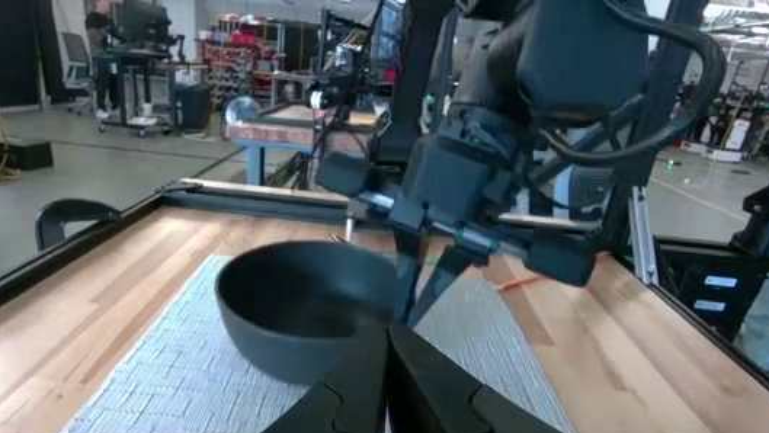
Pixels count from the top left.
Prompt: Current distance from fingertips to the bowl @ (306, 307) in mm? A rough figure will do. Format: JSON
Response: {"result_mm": 309}

